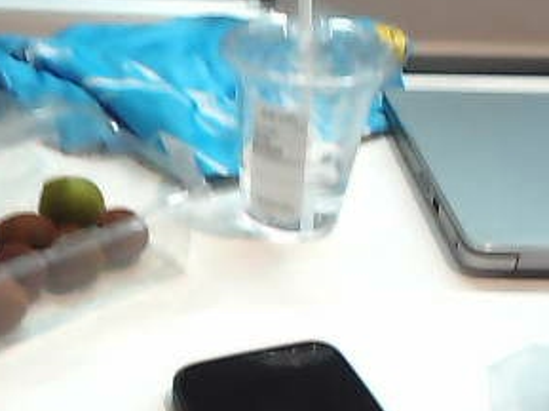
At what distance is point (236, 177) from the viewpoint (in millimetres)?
556

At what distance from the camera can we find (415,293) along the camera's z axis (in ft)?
1.510

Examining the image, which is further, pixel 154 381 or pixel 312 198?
pixel 312 198

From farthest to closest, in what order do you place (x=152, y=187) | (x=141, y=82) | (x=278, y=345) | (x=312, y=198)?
(x=141, y=82), (x=152, y=187), (x=312, y=198), (x=278, y=345)

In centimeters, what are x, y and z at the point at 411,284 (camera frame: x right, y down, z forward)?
(7.4, 4.3, 46.7)

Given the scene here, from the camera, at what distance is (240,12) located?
0.811 m

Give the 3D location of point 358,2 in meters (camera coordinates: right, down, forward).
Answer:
(0.076, -0.184, 0.800)

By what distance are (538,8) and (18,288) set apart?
0.613 m

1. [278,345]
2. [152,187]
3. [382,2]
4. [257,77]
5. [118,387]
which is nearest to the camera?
[118,387]

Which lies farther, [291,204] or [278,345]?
[291,204]

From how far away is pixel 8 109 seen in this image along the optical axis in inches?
22.96

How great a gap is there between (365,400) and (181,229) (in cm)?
13.4

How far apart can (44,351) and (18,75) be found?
26.4cm

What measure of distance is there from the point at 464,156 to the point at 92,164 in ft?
0.791

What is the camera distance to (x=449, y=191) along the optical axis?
1.708ft

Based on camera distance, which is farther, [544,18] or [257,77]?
[544,18]

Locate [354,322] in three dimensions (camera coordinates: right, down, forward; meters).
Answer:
(0.040, 0.059, 0.434)

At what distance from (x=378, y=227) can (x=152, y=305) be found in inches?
6.13

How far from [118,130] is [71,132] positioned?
0.105 feet

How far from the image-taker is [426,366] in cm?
40.8

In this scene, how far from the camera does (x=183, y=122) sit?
1.819 ft

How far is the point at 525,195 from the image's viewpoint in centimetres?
52.3

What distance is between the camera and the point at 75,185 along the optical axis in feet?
1.518
